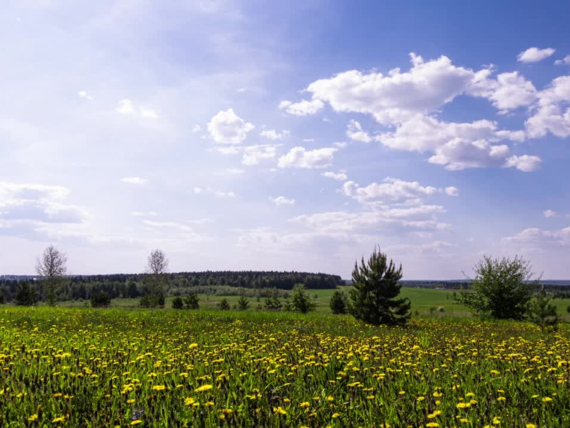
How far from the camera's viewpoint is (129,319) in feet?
58.9

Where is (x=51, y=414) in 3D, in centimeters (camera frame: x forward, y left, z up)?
(520, 291, -251)

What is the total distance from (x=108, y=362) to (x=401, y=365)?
5.18 metres

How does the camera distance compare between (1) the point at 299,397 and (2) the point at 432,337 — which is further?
(2) the point at 432,337

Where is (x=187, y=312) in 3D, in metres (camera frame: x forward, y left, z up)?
(23.53, 5.53, -5.66)

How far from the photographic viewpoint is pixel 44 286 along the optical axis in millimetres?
72021

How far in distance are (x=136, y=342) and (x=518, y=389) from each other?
8.21 meters

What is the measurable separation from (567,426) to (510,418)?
2.07 feet

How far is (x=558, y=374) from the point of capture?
6474 millimetres

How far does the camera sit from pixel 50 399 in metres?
5.38

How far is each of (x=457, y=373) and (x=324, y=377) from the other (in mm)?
2247

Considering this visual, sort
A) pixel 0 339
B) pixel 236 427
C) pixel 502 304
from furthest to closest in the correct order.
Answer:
pixel 502 304, pixel 0 339, pixel 236 427

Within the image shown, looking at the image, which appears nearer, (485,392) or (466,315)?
(485,392)

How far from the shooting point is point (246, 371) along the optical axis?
22.7 ft

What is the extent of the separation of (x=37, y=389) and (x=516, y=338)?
13.2m

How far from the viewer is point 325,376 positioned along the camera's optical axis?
6698mm

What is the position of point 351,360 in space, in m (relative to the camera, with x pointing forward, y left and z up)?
(7.68, -1.26, -2.79)

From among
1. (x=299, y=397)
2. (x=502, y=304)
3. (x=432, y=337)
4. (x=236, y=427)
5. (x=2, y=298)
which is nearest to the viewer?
(x=236, y=427)

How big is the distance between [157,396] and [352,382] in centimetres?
282

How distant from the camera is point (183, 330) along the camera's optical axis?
1378cm

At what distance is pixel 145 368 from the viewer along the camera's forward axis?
7079mm

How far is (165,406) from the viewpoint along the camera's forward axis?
5.06 meters

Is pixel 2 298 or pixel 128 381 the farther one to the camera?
pixel 2 298
